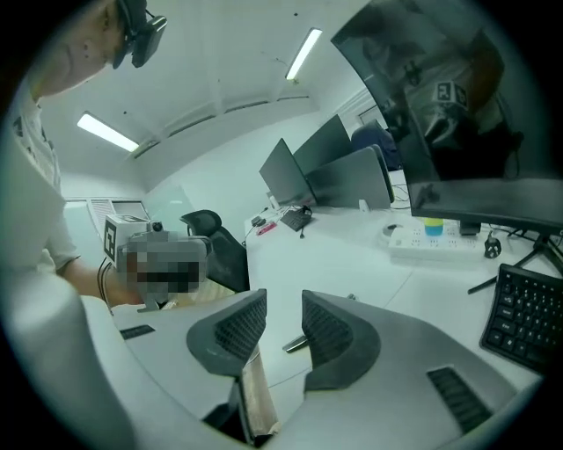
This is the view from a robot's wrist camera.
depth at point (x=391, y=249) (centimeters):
26
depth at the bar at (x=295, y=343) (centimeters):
21
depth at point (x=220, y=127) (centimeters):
256
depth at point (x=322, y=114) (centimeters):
315
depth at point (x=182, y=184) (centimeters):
244
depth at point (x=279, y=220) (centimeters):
115
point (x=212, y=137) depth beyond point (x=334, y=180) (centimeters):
192
